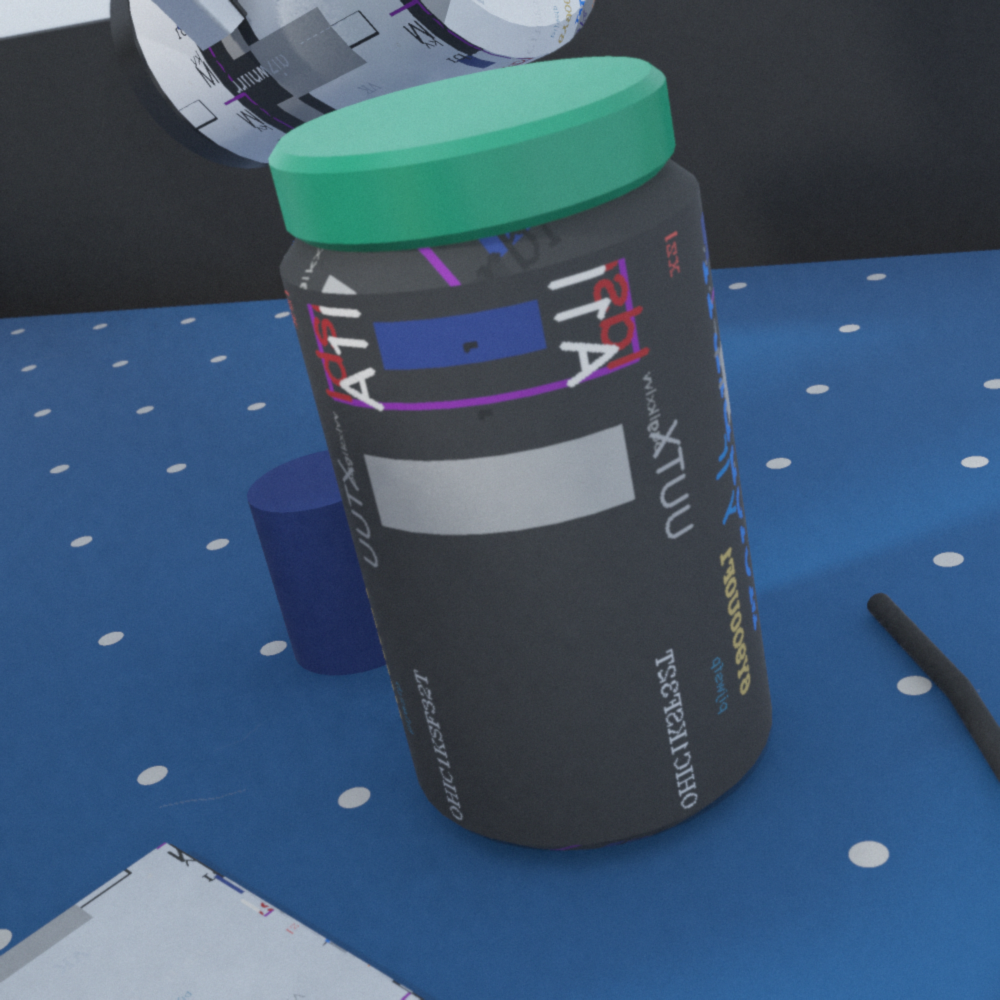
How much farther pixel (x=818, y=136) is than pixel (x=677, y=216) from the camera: 0.331 m.
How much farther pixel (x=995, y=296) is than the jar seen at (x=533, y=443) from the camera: 0.255 m.
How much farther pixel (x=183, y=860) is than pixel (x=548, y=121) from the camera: 0.057 m.
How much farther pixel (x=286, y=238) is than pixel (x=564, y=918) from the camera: 0.426 m.
